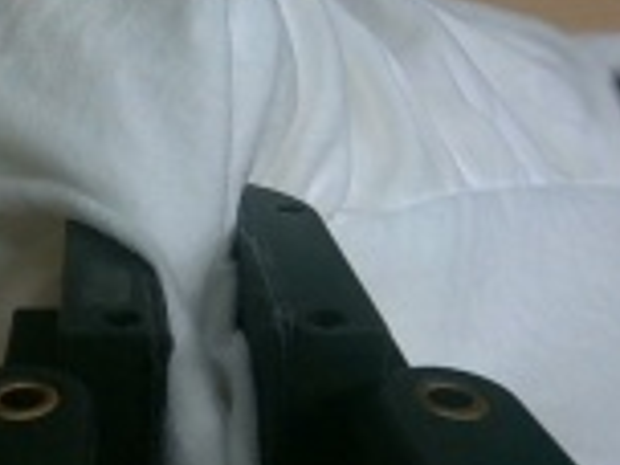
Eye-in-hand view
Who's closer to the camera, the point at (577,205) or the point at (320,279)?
point at (320,279)

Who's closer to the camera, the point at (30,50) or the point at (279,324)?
point at (279,324)

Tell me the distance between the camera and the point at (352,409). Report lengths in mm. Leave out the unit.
78

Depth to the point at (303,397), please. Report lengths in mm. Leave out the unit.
79

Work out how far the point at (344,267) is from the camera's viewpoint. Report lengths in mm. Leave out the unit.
91

